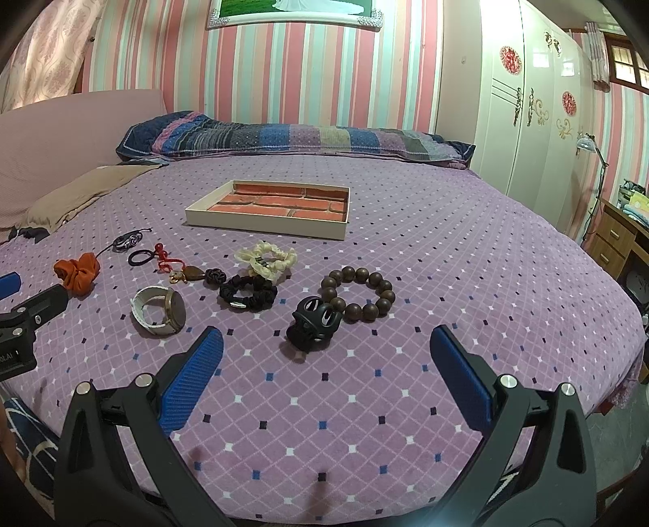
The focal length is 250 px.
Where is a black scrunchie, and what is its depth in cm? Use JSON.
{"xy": [264, 293], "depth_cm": 28.4}
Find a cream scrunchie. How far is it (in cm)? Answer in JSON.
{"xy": [271, 271], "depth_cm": 31.5}
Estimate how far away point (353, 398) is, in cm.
20.8
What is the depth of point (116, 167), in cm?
86.3
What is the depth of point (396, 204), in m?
0.658
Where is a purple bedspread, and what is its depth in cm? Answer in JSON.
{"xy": [366, 418], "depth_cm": 19.2}
